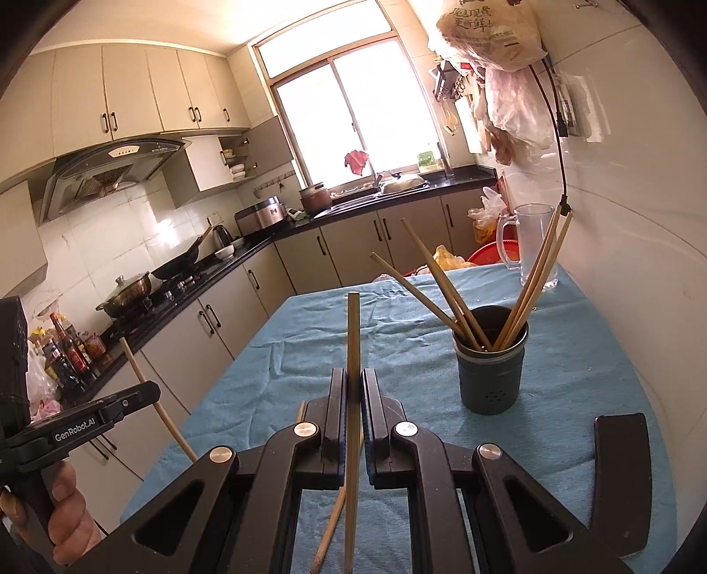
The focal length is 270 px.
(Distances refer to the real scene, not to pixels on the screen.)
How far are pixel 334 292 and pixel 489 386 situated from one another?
1.661 ft

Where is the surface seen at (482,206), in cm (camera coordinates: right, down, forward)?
(72.3, -53.3, 126.3)

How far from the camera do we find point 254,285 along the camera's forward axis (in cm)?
152.0

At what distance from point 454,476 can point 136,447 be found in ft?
3.749

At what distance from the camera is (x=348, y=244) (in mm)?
1614

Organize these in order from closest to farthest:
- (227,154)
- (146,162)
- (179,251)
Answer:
1. (146,162)
2. (179,251)
3. (227,154)

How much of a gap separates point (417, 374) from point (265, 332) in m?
0.389

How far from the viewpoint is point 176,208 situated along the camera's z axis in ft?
5.096

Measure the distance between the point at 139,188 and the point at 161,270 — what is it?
0.671 metres

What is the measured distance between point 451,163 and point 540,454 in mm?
1896

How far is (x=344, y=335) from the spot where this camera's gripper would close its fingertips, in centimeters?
38.1

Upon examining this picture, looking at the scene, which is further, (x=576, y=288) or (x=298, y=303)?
(x=298, y=303)

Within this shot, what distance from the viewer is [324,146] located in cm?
191.5

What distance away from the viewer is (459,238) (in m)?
1.398

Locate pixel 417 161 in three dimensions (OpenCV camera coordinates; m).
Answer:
(0.502, -1.044, 1.730)

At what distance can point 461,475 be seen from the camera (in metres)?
0.061

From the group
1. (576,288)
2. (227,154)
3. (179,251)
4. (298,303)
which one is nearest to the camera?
(576,288)

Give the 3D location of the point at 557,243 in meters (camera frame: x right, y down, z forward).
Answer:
(0.194, -0.058, 0.192)

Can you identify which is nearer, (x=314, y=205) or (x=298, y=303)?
(x=298, y=303)

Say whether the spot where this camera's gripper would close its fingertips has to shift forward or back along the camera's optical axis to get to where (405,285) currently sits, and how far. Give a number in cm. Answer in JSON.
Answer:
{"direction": "forward", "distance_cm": 10.5}

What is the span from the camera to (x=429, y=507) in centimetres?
4.7

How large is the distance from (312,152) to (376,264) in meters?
1.156

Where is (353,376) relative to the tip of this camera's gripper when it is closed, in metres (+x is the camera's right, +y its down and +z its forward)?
(0.001, -0.005, -0.013)

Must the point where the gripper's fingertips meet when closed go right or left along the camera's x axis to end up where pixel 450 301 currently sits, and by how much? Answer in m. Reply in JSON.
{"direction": "right", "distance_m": 0.100}

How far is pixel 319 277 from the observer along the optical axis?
1.791m

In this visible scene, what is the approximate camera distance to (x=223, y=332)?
125.1cm

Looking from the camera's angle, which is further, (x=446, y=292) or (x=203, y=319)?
(x=203, y=319)
